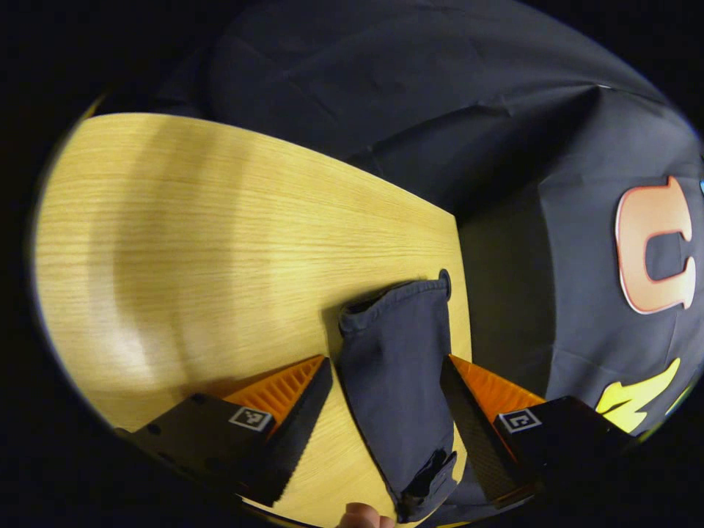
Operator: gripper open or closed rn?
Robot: Open
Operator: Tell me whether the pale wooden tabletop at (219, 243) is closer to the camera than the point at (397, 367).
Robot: Yes.
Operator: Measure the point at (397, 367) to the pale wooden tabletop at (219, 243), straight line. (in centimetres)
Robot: ~17.9 centimeters.
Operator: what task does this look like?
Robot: Probably folding or picking up clothing
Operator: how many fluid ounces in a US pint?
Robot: 16 fluid ounces
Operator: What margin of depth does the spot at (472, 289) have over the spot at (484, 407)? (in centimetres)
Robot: ~36.3 centimeters.
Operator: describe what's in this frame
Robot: A wrist-camera view of two black and orange gripper fingers over a pale wooden table with a dark folded piece of clothing on it, next to black sheeting with colorful letters.
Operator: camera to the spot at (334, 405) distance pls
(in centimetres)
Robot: ~15.0 centimeters.
